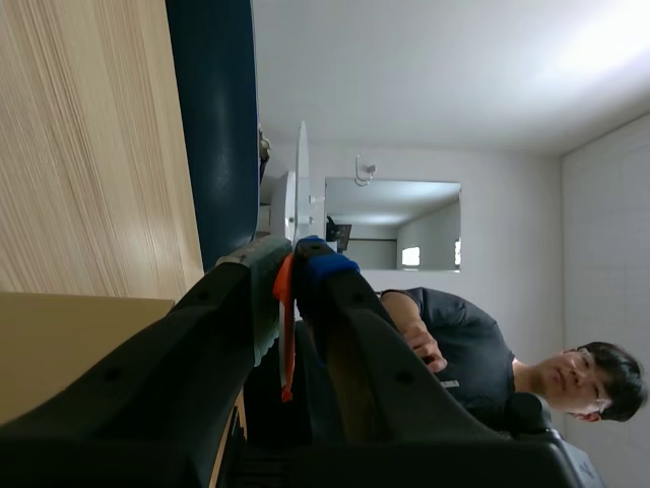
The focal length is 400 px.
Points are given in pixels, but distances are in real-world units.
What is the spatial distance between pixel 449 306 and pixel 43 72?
0.948 metres

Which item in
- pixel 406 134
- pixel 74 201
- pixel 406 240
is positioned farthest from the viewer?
pixel 406 240

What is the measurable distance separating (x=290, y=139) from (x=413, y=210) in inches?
41.77

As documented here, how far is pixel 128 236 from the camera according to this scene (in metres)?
0.356

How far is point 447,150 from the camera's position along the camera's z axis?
2.701m

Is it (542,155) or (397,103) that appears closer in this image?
(397,103)

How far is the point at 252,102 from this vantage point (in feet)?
1.814

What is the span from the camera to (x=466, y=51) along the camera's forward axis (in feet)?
5.202

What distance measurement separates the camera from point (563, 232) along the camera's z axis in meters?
2.674

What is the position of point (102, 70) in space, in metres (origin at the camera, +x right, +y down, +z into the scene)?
(-0.177, -0.132, 0.303)

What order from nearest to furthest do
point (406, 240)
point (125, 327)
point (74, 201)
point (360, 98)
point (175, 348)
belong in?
1. point (175, 348)
2. point (125, 327)
3. point (74, 201)
4. point (360, 98)
5. point (406, 240)

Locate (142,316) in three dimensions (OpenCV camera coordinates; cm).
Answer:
(-8.9, 3.6, 18.7)

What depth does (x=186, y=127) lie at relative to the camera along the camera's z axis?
502 millimetres

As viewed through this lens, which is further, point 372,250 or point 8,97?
point 372,250

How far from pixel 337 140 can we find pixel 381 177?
383mm

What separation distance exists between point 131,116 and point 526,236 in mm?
2767

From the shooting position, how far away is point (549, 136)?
2.399 metres

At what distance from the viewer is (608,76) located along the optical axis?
1.717m

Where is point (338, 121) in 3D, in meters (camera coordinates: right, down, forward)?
(0.043, -0.704, 2.333)

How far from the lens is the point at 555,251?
8.746 feet

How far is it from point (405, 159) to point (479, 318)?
1831 millimetres

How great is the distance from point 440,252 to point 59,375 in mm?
2898

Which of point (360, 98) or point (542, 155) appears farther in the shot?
point (542, 155)
